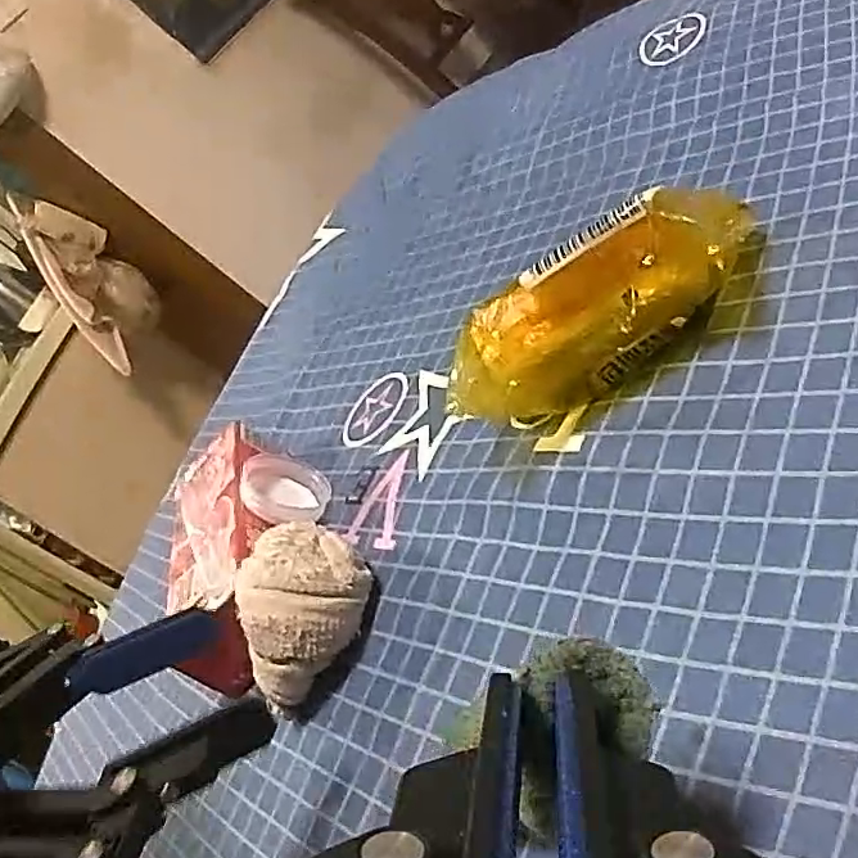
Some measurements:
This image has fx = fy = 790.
(1) Rotate the picture so its right edge becomes the top. Is the wrapper now below or above the rag?
a: above b: below
Solution: a
(2) Suppose a gust pushed the wrapper leftward in the camera's view. Would that bring it nearer to the packet at (211, 525) side to side?
a: no b: yes
Solution: b
(3) Someone sees this photo directly on a screen. Which half, right or left, should they look at to find the packet at (211, 525)?
a: left b: right
Solution: a
(4) After mirroring the image left-to-right, which would appear higher, the rag or the wrapper?
a: the wrapper b: the rag
Solution: a
(5) First claim: the packet at (211, 525) is closer to the camera than the wrapper. Second claim: the wrapper is closer to the camera than the packet at (211, 525). Which should be accepted, the first claim or the second claim?
a: the first claim b: the second claim
Solution: b
(6) Which would a lidar pulse from the camera bounce back from later: the packet at (211, 525) or the wrapper?
a: the wrapper b: the packet
Solution: b
